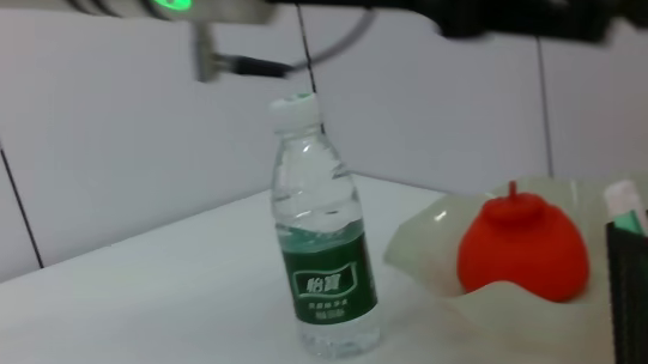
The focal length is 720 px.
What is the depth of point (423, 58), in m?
0.76
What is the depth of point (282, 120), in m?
0.47
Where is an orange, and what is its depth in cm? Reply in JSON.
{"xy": [521, 246], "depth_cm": 49.3}
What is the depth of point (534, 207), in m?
0.50
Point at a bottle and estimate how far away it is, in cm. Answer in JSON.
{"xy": [326, 256], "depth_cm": 47.7}
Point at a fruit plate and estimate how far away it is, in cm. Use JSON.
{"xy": [421, 246], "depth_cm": 54.8}
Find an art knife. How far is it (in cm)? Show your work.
Position in the image: (625, 201)
Opposite edges: (619, 180), (630, 231)
Apparent size = sqrt((630 - 619)**2 + (231 - 180)**2) = 52 px
True size ~ 2.5 cm
Distance from the camera = focal length * true size / apparent size = 720 * 2.5 / 52 = 34.6 cm
